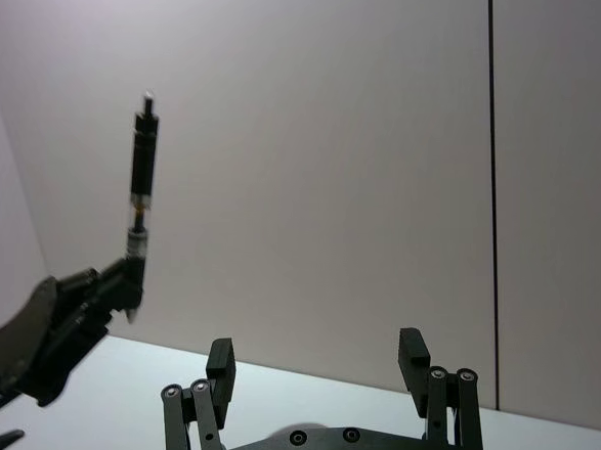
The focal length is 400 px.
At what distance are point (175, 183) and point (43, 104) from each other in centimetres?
35.3

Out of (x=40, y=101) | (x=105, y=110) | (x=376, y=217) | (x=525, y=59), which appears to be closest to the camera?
(x=525, y=59)

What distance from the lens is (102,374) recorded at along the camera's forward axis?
0.751 m

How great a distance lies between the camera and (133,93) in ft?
2.223

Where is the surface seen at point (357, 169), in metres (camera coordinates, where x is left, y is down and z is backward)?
(-0.076, -0.074, -0.532)

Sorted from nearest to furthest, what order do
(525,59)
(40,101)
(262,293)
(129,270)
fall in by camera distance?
(129,270), (525,59), (262,293), (40,101)

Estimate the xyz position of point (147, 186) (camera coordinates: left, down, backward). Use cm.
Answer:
(8.3, -2.1, -22.0)

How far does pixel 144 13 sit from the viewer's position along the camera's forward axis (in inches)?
24.39

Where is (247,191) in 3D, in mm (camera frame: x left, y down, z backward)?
(82, -51, -625)

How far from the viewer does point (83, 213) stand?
0.835 meters

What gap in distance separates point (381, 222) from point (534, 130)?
207 millimetres

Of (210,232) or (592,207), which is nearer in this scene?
(592,207)

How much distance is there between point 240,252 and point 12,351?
0.436 m

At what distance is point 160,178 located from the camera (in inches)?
27.74

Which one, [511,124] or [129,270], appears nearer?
[129,270]

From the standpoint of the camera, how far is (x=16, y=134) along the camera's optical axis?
2.838 feet

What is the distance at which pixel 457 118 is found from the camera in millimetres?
457

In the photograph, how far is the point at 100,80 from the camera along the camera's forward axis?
0.704m

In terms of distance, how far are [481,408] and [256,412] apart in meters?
0.317

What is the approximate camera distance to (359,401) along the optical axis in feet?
1.929

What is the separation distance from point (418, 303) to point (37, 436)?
1.978 ft

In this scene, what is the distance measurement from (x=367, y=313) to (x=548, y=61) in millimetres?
381
